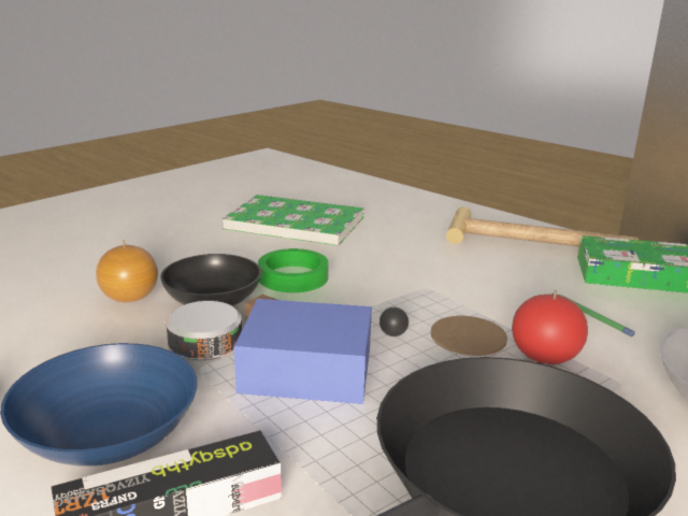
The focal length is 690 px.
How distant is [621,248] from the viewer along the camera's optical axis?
997mm

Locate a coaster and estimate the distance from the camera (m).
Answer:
(469,335), 0.820 m

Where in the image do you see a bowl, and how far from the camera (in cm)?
[211, 278], 93.2 cm

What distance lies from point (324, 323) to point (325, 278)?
21.9 centimetres

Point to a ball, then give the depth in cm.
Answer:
(393, 321), 80.1 cm

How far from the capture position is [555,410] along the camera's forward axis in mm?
674

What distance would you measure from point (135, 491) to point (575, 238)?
796 millimetres

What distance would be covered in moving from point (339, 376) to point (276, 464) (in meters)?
0.147

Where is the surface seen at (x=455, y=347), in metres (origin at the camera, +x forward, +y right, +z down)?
(0.793, 0.127, 0.102)

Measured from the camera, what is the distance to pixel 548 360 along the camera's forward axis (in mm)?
750

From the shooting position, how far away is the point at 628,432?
619mm

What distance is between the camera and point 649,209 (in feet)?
8.861

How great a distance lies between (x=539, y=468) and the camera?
60.8 cm

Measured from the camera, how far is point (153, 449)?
61.9 cm

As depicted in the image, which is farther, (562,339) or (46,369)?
(562,339)

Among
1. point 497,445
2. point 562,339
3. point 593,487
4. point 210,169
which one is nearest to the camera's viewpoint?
point 593,487

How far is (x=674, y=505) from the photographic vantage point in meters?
0.577

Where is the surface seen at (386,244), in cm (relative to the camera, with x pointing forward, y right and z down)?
(109.0, 6.6, -2.1)

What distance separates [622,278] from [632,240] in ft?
0.314

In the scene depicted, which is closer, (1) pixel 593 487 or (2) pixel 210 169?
(1) pixel 593 487
